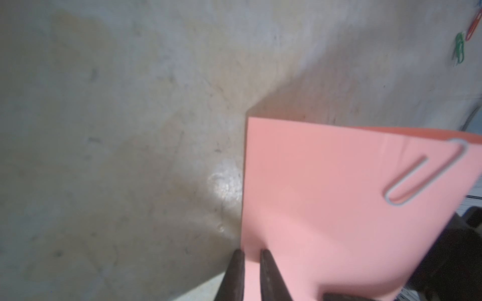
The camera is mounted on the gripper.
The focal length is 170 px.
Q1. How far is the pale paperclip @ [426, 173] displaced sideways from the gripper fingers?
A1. Right 0.087 meters

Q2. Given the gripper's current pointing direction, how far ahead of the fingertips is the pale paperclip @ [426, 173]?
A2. Approx. 0.008 meters

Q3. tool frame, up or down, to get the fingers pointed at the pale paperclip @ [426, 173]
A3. Up

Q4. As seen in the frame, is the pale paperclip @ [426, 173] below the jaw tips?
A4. No

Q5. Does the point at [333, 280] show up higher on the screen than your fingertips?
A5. No

